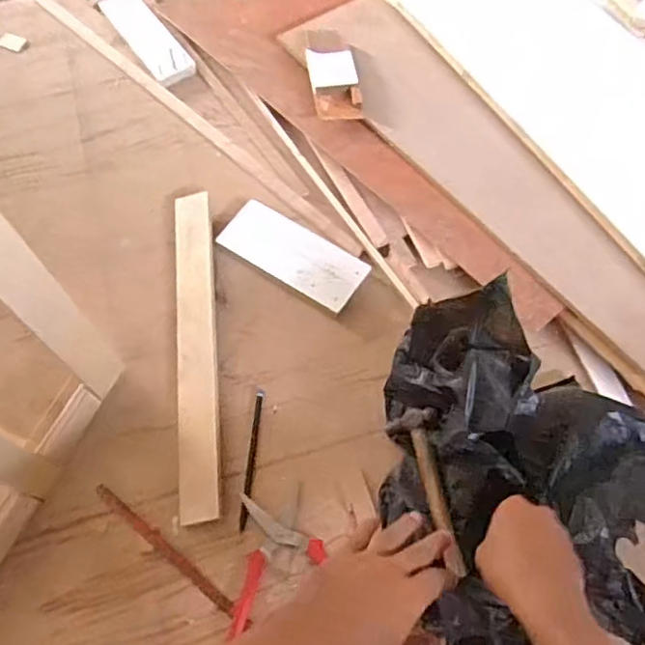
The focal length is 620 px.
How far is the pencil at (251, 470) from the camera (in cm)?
73.6
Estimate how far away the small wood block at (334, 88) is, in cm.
91.5
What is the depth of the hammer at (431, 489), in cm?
68.7
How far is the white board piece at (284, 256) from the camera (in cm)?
83.4
